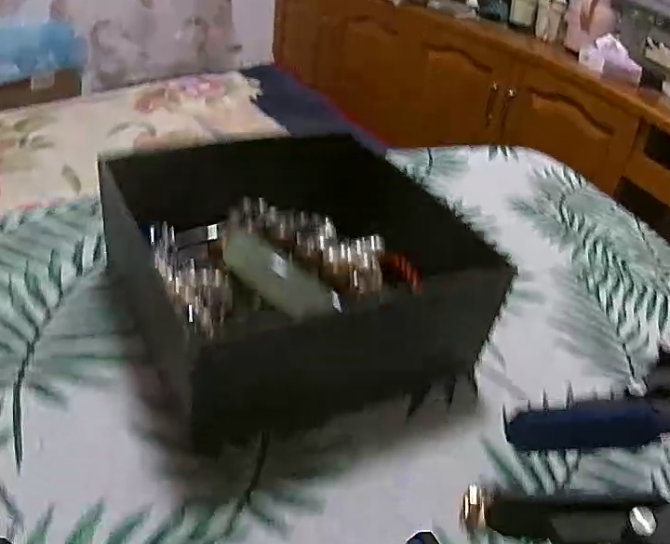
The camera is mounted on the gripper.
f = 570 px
Prompt: Which lies at the greater depth: the spot at pixel (x=467, y=51) or the black open box at (x=308, y=337)?
Response: The spot at pixel (x=467, y=51)

Prompt: Find the depth of the spot at pixel (x=255, y=87).
Response: Roughly 1406 mm

Prompt: Would you say the spot at pixel (x=293, y=55) or the spot at pixel (x=418, y=481) is farther from the camera?
Response: The spot at pixel (x=293, y=55)

Prompt: Quick check: how far is the spot at pixel (x=276, y=385) from the black open box at (x=308, y=337)?
Response: Roughly 21 mm

Prompt: In the actual world, the spot at pixel (x=293, y=55) is how far from the spot at pixel (x=667, y=395)?
Response: Roughly 2234 mm

